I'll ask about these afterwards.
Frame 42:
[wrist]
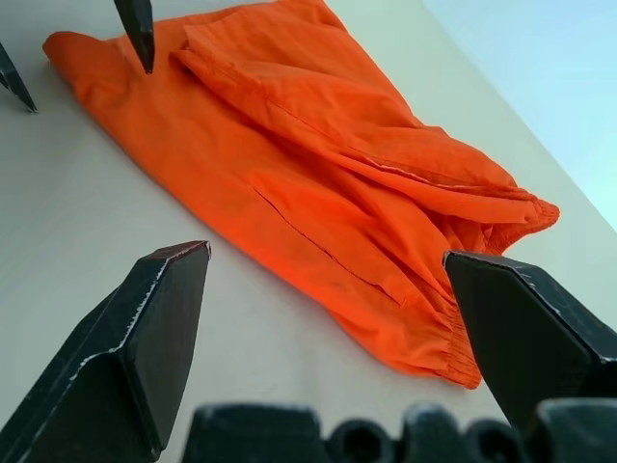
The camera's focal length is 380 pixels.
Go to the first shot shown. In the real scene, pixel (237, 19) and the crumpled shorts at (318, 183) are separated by 16.4 cm, point to point.
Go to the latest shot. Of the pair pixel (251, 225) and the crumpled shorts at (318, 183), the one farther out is the crumpled shorts at (318, 183).
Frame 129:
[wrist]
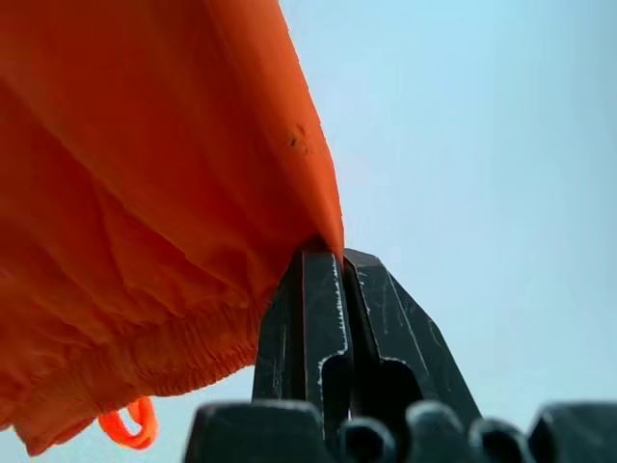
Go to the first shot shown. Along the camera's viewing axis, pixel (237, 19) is 31.5 cm out.
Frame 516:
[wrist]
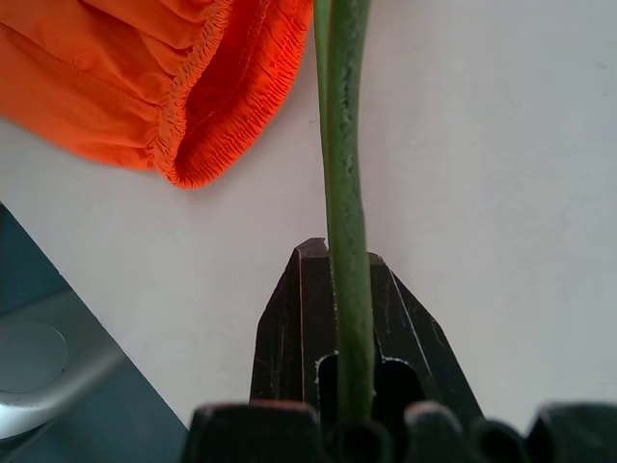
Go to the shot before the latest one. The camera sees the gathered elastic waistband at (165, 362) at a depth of 12.1 cm.
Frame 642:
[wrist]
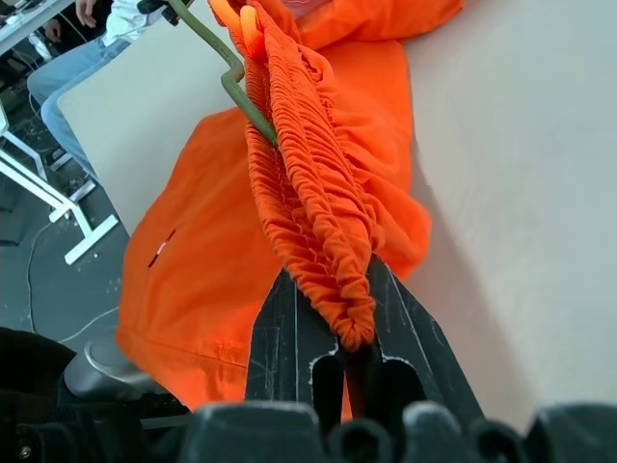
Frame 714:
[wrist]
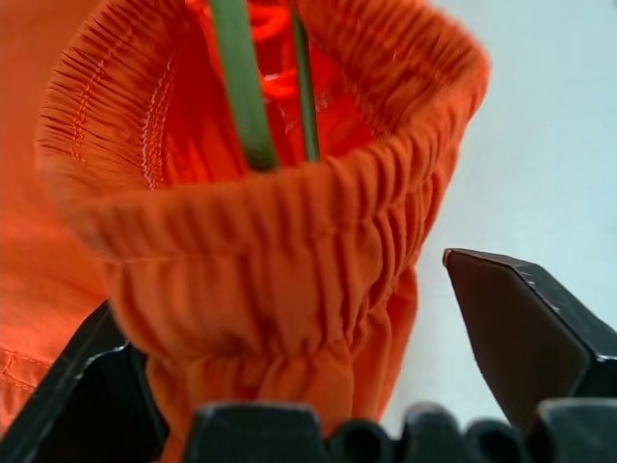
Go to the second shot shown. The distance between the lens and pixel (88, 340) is 13.2 cm.
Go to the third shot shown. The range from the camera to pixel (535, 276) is 20.2 cm.
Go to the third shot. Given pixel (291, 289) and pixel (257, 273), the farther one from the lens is pixel (257, 273).
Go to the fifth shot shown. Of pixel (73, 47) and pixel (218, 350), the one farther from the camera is pixel (73, 47).
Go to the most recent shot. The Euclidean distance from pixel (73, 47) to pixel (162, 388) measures 8.5 cm.
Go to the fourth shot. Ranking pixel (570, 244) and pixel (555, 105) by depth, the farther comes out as pixel (555, 105).
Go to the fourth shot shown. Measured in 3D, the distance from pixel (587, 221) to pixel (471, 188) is 6.3 cm.
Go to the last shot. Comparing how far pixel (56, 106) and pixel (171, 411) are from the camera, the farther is pixel (56, 106).
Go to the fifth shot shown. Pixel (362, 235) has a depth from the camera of 6.2 cm.
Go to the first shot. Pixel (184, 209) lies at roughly 23.8 cm from the camera.
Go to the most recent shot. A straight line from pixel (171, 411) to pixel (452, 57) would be 8.9 cm long.
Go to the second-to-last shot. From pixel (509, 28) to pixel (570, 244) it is 20.3 cm.
